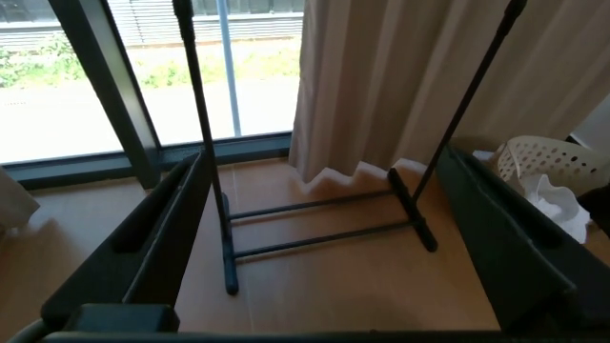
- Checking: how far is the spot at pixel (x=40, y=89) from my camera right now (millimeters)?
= 1064
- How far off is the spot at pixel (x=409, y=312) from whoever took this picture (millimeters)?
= 1035
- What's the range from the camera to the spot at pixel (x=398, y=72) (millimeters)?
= 1076
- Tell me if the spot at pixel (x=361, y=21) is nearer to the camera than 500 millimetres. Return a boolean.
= false
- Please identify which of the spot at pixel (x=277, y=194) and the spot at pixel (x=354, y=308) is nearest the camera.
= spot at pixel (x=354, y=308)
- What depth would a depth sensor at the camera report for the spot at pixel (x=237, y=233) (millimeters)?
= 1239
